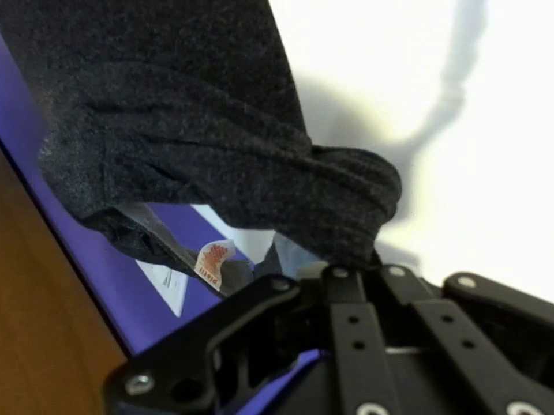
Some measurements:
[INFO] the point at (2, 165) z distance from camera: 106.9 centimeters.
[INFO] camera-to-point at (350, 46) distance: 28.7 centimeters.
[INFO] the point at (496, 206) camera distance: 23.5 centimeters.
